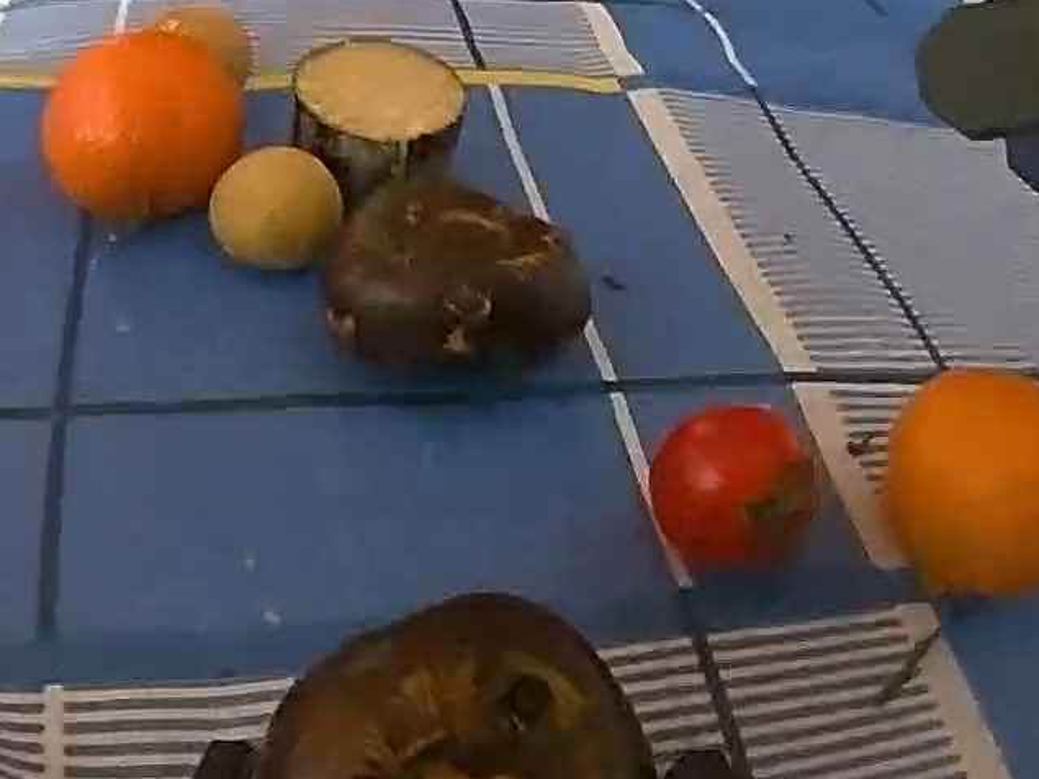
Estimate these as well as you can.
- What's the depth of the orange at 1002,465 in this frame?
(a) 0.244m
(b) 0.137m
- (b) 0.137m
- How wide is the red tomato at 728,472 where the fingers would close on it?
(a) 0.006m
(b) 0.053m
(c) 0.025m
(d) 0.012m
- (c) 0.025m
- Please compute the straight-line distance between the orange at 1002,465 and the red tomato at 728,472.
(a) 0.078m
(b) 0.025m
(c) 0.044m
- (c) 0.044m
